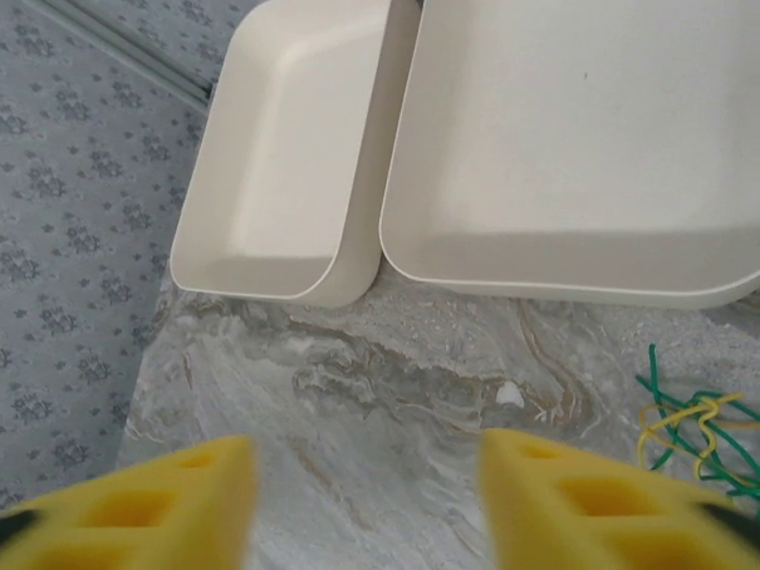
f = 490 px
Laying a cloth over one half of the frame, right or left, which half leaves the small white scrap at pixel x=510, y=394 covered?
right
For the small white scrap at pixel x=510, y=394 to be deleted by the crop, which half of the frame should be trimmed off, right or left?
right
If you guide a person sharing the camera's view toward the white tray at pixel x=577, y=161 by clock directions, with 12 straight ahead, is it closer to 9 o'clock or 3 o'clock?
3 o'clock
